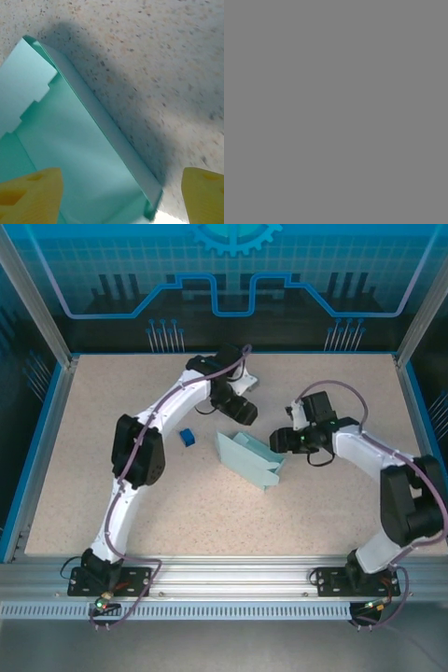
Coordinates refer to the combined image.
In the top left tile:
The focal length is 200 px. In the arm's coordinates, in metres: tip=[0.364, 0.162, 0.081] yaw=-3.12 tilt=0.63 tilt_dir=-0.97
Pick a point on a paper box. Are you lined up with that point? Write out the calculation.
Paper box: pixel (56, 141)
Where the gripper would land if lowered straight down: (155, 150)
Gap right in the image ≈ -0.096 m
Gap up in the image ≈ 0.003 m
Image right, in the arm's axes = (cos(yaw), sin(yaw)) = (cos(-3.12), sin(-3.12)) = (-1.000, -0.022)
Image up, in the arm's axes = (-sin(yaw), cos(yaw)) = (0.022, -1.000)
Move = gap right · image right + gap up · image up = -0.096 · (-1.000, -0.022) + 0.003 · (0.022, -1.000) = (0.096, -0.001) m
New position = tip + move = (0.364, 0.162) + (0.096, -0.001) = (0.460, 0.161) m
Distance to move = √(0.096² + (-0.001)²) = 0.096 m
Lined up (within 0.02 m)? 0.096 ≥ 0.02, so no
